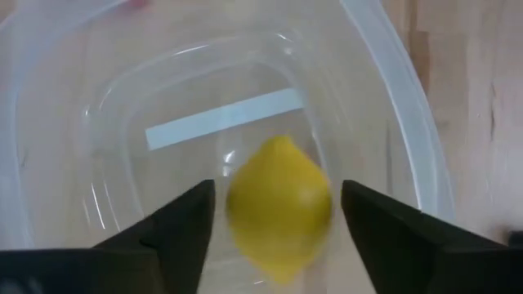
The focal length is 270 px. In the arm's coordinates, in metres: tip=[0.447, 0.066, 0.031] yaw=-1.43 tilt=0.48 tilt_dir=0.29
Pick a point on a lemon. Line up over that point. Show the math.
Lemon: pixel (279, 207)
Spot straight below the gripper: (285, 191)
Offset right in the image: about -0.003 m
Offset up in the image: about -0.006 m
Image right, in the arm's axes = (cos(yaw), sin(yaw)) = (cos(-1.43), sin(-1.43)) = (0.140, -0.990)
Image up, in the arm's axes = (-sin(yaw), cos(yaw)) = (0.990, 0.140)
Move = offset right * image right + offset up * image up = -0.003 * (0.140, -0.990) + (-0.006) * (0.990, 0.140) = (-0.006, 0.002) m
Goal = tip + move = (0.447, 0.066) + (-0.006, 0.002) = (0.441, 0.068) m
Distance to move = sqrt((-0.006)^2 + 0.002^2) = 0.006 m
Lined up before moving (within 0.02 m)? 0.006 < 0.02, so yes
